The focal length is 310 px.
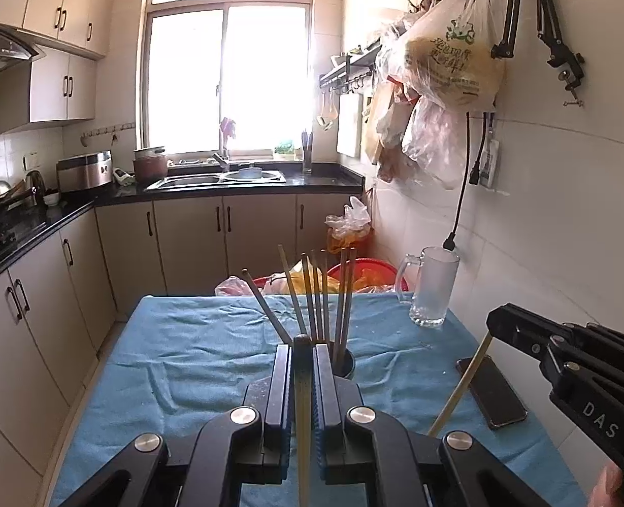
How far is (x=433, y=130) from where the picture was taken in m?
0.75

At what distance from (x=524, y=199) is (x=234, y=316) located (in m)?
0.67

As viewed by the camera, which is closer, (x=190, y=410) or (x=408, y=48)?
(x=190, y=410)

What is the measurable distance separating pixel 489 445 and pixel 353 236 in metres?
1.15

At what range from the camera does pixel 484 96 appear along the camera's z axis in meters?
0.55

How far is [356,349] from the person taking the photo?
1.786 feet

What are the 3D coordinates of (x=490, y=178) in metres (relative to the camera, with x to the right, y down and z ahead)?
(0.430, -0.187, 0.653)

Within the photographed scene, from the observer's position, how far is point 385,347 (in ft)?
1.80

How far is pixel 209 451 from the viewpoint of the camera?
0.192 ft

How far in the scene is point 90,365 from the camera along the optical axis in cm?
122.6

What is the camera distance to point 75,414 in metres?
0.97

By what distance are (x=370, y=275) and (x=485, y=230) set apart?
0.49 meters

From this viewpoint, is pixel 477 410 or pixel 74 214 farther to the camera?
pixel 74 214

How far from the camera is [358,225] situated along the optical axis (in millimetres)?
1398

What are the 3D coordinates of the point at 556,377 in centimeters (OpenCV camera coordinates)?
(10.9, 5.2, 9.9)

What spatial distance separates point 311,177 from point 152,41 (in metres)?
1.54

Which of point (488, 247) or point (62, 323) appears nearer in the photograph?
point (488, 247)
